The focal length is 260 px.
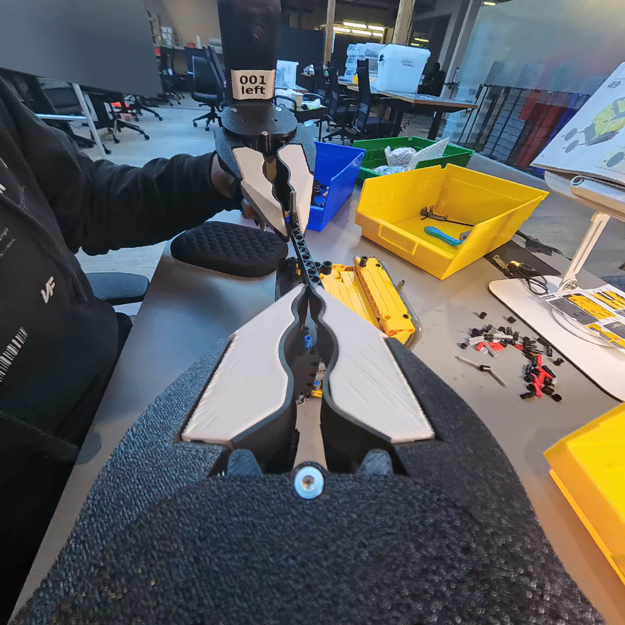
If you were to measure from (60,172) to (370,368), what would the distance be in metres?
0.418

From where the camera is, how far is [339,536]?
4.5 centimetres

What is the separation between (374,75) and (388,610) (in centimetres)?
519.7

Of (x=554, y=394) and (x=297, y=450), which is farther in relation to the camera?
(x=554, y=394)

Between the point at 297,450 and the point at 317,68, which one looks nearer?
the point at 297,450

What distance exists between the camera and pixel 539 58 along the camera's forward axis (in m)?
3.614

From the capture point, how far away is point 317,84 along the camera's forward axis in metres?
4.683

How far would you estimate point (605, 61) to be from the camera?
9.897ft

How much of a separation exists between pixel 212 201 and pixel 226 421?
1.079ft

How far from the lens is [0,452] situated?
0.534 ft

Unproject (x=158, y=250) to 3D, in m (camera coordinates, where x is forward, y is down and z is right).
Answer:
(1.693, -0.396, -0.992)

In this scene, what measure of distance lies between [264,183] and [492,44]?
6.416m

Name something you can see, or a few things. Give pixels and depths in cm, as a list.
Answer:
- yellow brick assembly (367, 297): 22.6 cm

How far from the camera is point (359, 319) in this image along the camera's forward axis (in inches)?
4.18

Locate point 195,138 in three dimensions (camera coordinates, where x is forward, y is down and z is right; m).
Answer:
(3.783, -2.502, -1.672)

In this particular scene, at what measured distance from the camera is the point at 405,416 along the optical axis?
6.8 cm

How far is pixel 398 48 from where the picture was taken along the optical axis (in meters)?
3.222

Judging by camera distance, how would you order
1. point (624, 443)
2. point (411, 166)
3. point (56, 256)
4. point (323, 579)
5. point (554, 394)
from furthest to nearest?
point (411, 166) > point (554, 394) > point (56, 256) > point (624, 443) > point (323, 579)
